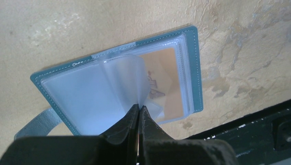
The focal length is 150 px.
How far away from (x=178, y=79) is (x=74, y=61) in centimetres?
10.8

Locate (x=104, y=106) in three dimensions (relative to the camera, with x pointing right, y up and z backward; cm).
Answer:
(-4.9, -2.5, -16.7)

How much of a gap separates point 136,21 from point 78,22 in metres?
0.050

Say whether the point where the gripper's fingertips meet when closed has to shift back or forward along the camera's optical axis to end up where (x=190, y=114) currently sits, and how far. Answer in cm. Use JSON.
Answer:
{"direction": "forward", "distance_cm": 4.4}

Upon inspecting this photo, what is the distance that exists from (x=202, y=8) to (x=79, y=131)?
189 millimetres

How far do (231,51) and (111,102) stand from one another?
14.2 cm

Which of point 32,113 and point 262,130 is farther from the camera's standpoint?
point 262,130

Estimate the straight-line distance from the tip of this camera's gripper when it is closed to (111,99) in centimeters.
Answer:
3.6

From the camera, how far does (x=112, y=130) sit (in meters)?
0.082

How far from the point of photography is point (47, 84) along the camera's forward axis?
148 mm

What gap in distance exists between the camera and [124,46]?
13.9 centimetres

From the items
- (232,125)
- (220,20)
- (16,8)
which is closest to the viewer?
(16,8)

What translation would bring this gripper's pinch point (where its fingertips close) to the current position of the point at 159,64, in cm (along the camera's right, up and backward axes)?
(2.0, 4.4, -0.4)

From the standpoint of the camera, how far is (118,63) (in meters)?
0.144

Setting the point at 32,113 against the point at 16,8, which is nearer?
the point at 16,8

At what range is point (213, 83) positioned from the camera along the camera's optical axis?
174mm

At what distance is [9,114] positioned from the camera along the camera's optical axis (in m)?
0.161

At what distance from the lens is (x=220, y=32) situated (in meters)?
0.145

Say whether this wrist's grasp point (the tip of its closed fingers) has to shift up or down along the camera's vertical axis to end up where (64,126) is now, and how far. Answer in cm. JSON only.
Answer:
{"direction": "down", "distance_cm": 2.6}

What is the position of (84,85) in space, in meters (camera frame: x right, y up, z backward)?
(-0.066, -0.002, -0.153)

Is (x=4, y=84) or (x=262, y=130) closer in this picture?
(x=4, y=84)

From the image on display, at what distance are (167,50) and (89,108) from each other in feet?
0.352

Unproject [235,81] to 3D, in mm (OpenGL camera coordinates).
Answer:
(105, 3, -176)

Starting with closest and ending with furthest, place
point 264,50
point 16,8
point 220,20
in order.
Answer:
point 16,8 < point 220,20 < point 264,50

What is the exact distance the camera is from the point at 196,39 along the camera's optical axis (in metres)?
0.145

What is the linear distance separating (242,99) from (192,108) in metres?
0.069

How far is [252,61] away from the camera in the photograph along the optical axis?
16.5 cm
